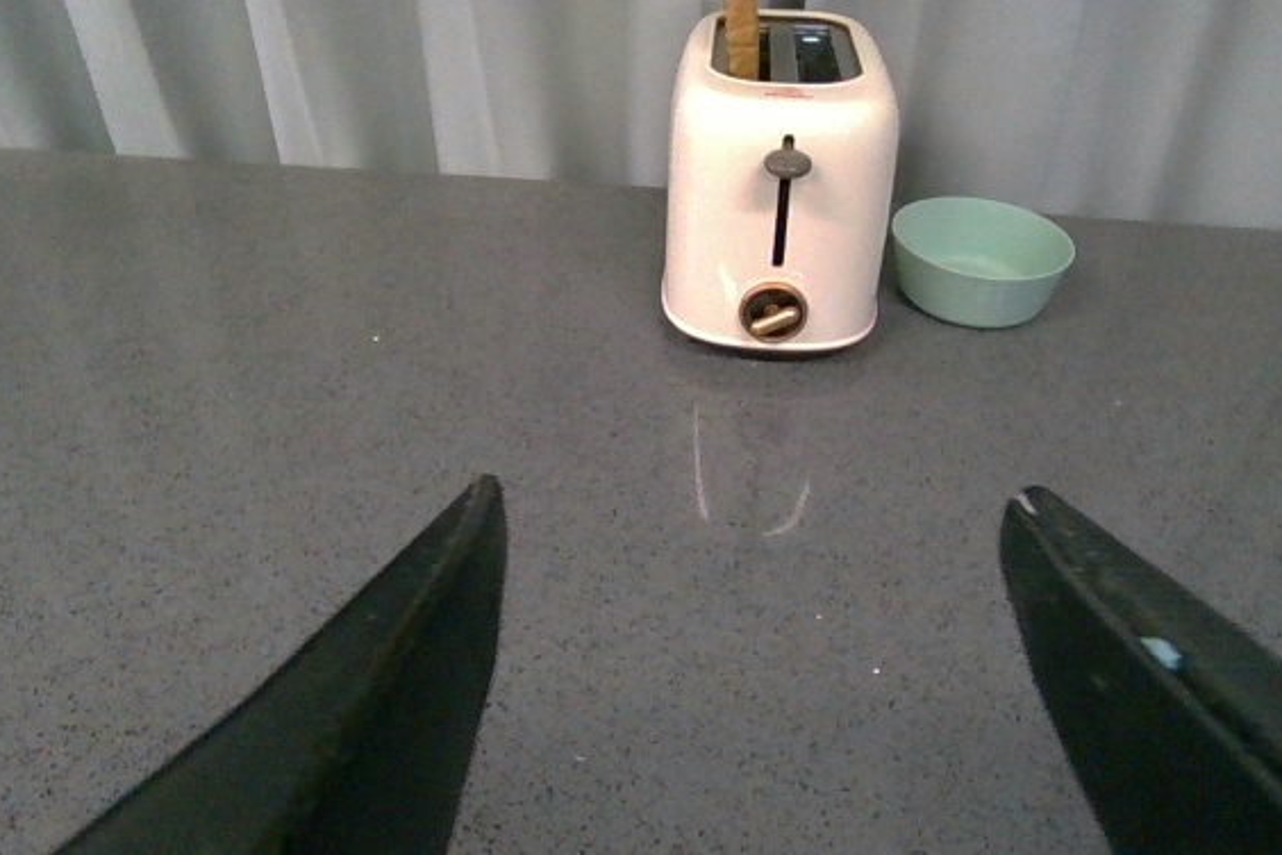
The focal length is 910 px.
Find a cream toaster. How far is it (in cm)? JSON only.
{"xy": [783, 160], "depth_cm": 45.9}
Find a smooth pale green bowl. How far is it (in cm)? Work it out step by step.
Location: (1003, 285)
Endpoints: (896, 262), (1071, 262)
Span in pixels = 1071 - 896 = 175 px
True span ≈ 11.2 cm
Distance from the camera = focal length × true span / span in pixels = 910 × 11.2 / 175 = 58.2 cm
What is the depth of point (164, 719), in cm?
34.6
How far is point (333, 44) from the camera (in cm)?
74.6
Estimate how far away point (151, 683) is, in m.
0.361
